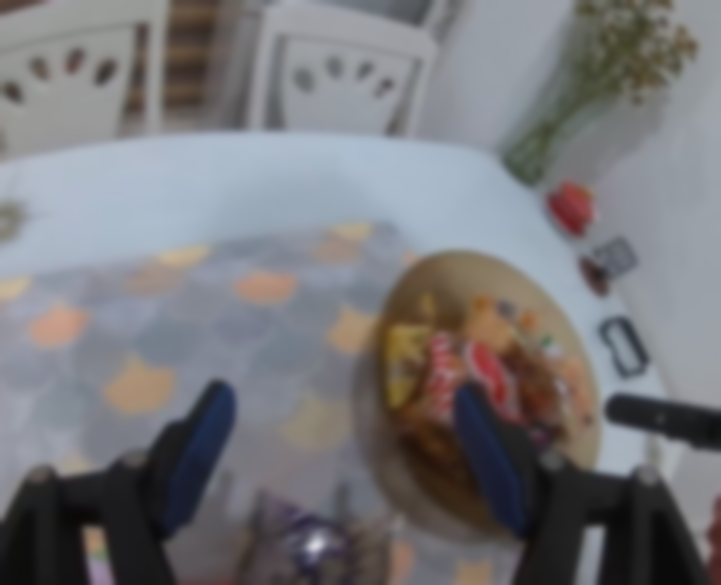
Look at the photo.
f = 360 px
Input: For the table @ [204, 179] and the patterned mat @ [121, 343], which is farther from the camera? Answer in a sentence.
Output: The table is further.
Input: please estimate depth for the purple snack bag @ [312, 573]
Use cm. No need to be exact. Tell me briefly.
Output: Estimated at 17 centimeters.
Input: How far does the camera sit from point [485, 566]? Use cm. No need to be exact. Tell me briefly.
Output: Maybe 25 centimeters.
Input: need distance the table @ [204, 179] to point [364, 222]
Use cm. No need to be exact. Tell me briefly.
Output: Estimated: 20 centimeters.
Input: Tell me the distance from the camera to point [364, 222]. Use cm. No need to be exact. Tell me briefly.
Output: Somewhere near 44 centimeters.
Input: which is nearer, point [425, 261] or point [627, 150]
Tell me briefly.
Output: Looks like point [425, 261].
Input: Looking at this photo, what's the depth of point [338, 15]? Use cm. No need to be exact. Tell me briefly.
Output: Approximately 47 centimeters.
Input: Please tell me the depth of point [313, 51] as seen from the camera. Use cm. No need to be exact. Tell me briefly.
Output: Roughly 51 centimeters.
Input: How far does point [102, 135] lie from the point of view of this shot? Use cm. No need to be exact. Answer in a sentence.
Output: The camera is 45 centimeters from point [102, 135].
